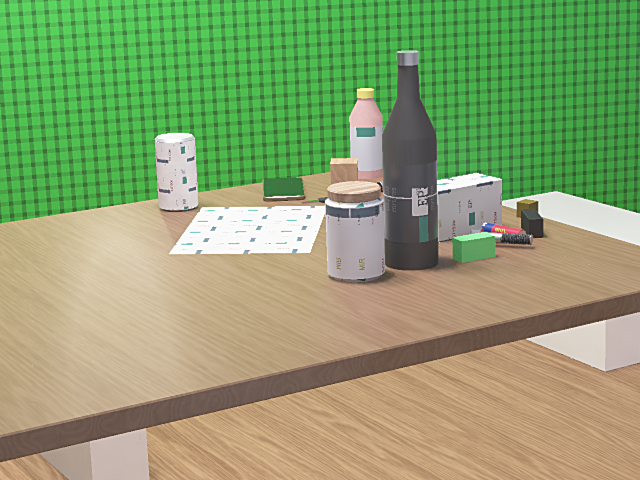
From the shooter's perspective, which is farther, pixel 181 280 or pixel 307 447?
pixel 307 447

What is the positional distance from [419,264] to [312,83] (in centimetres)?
272.6

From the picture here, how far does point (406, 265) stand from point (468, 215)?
209 millimetres

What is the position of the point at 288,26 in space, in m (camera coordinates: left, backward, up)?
(0.097, -4.747, 0.661)

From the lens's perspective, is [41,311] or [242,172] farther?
[242,172]

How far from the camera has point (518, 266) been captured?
214.4cm

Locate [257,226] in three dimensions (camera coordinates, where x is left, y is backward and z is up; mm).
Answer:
(99, -2420, 21)

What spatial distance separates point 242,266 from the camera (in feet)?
7.196

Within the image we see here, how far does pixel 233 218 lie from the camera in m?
2.478

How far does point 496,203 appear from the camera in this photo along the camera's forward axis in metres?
2.334

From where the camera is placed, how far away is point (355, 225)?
6.785 feet

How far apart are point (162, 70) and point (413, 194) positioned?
2669 millimetres

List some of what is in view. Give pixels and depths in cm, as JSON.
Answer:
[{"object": "block", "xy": [473, 247], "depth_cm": 217.6}, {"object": "jar", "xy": [355, 231], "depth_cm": 207.0}]

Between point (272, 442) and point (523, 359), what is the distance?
0.910m

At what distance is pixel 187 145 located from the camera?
8.244 feet

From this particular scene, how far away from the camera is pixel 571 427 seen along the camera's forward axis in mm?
3900

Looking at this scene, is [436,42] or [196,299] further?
[436,42]

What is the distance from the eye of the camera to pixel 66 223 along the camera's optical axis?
2485 millimetres
